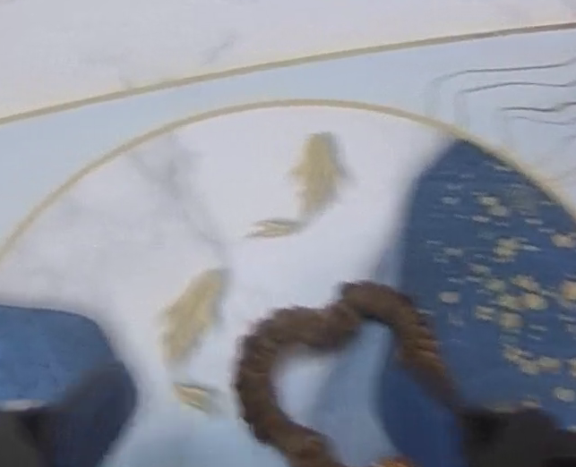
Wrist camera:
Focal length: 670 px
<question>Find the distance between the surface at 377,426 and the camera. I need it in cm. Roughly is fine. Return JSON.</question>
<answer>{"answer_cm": 19}</answer>
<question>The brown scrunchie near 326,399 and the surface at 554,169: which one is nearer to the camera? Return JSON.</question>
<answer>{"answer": "brown scrunchie near 326,399"}</answer>
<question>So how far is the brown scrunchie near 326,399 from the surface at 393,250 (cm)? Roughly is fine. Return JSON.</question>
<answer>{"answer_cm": 6}</answer>
